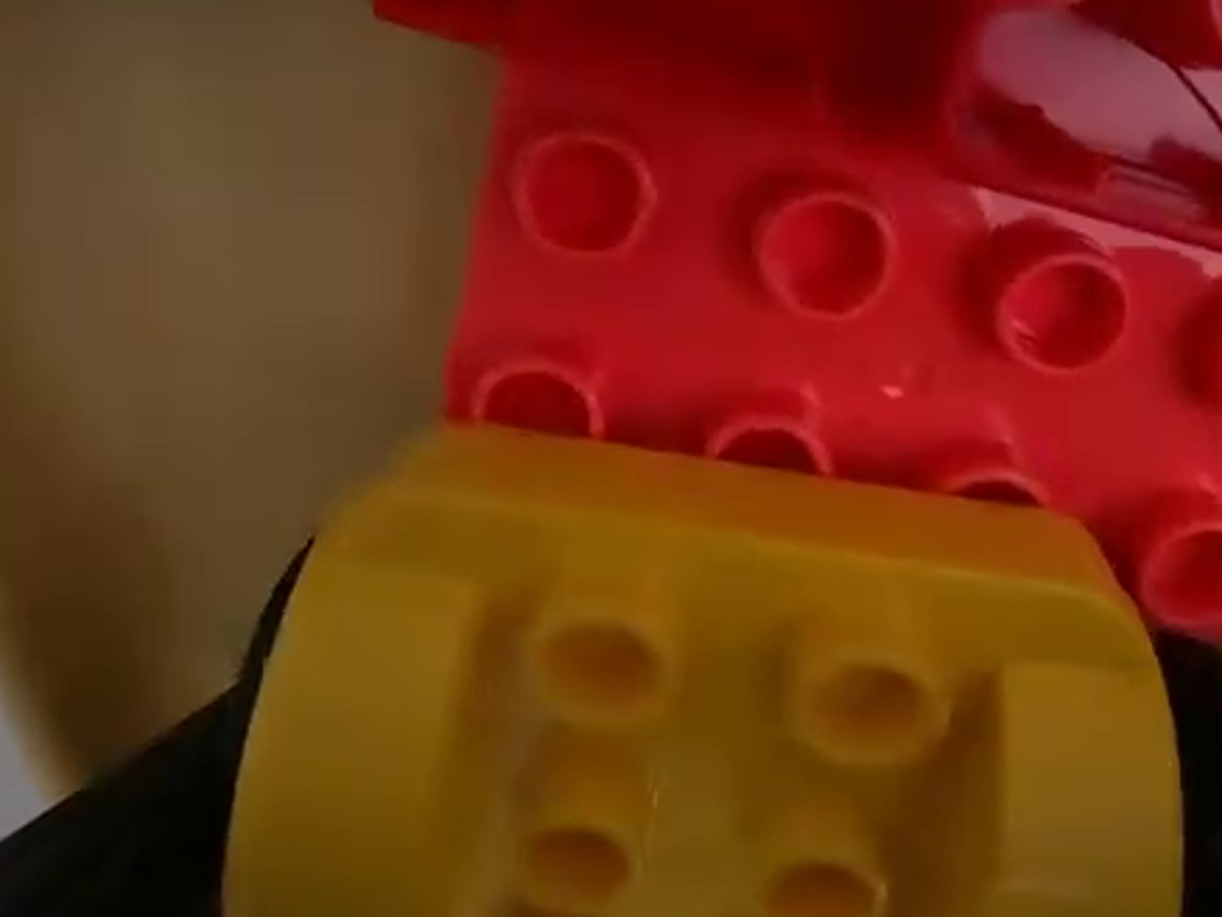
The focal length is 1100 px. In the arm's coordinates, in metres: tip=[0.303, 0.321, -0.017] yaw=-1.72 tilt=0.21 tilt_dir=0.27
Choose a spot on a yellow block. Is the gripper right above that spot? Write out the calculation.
Yellow block: pixel (714, 538)
Where the gripper would land: (739, 705)
Offset right in the picture ≈ 0.000 m
Offset up in the picture ≈ 0.027 m
Picture right, in the arm's axes = (cos(yaw), sin(yaw)) = (cos(-1.72), sin(-1.72)) = (-0.149, -0.989)
Picture up, in the arm's axes = (-sin(yaw), cos(yaw)) = (0.989, -0.149)
Move = offset right * picture right + offset up * picture up = 0.000 * (-0.149, -0.989) + 0.027 * (0.989, -0.149) = (0.027, -0.004) m
New position = tip + move = (0.303, 0.321) + (0.027, -0.004) = (0.330, 0.317) m
Distance to move = sqrt(0.027^2 + (-0.004)^2) = 0.027 m
Lined up (within 0.02 m)? 0.027 >= 0.02, so no
